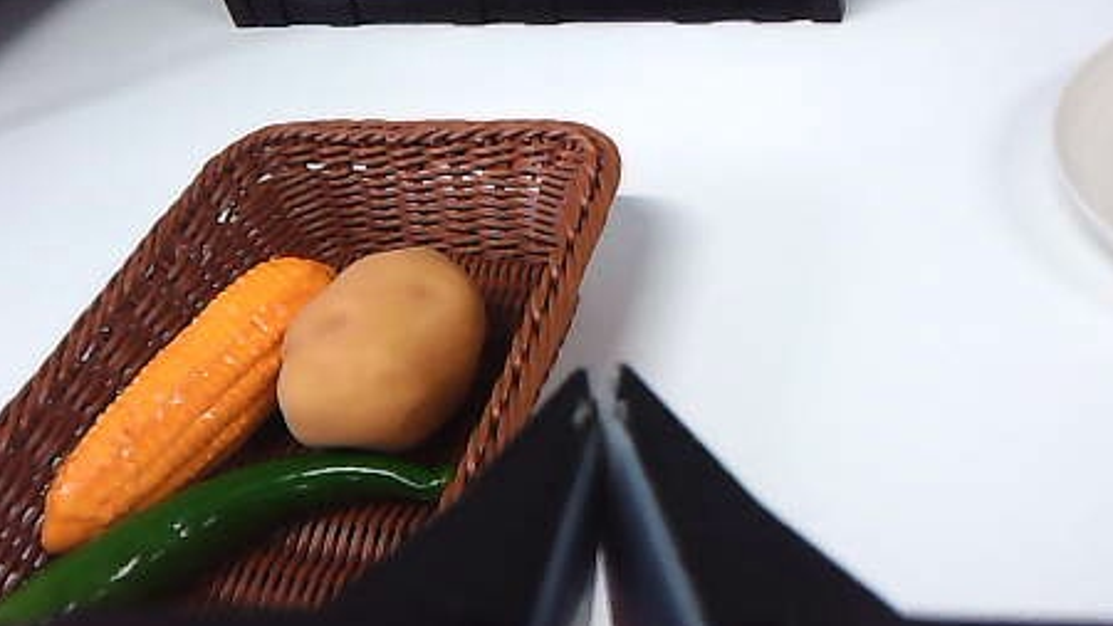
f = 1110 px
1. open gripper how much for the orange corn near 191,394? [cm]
4.5 cm
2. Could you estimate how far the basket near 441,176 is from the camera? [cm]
48.7 cm
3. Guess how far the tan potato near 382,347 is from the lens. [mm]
381 mm
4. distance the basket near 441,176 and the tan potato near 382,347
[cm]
12.2 cm
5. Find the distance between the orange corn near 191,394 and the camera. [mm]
398 mm
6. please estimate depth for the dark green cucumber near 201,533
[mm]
365 mm
